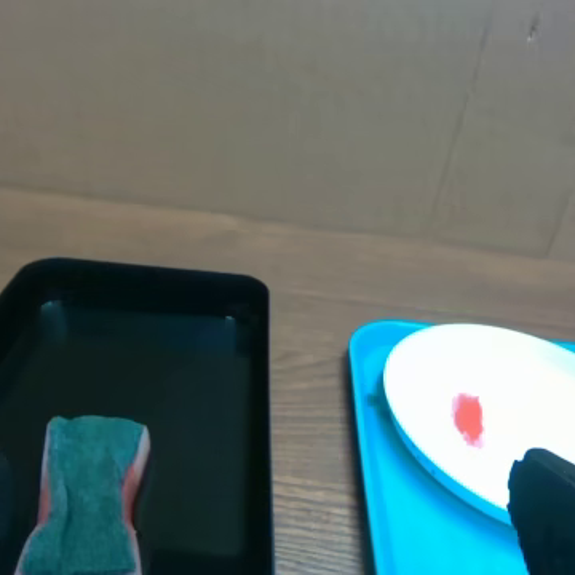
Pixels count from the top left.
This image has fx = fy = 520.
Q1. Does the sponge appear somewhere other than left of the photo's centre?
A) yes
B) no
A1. B

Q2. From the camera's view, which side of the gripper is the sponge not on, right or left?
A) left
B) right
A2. B

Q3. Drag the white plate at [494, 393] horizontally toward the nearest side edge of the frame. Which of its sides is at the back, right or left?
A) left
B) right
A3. A

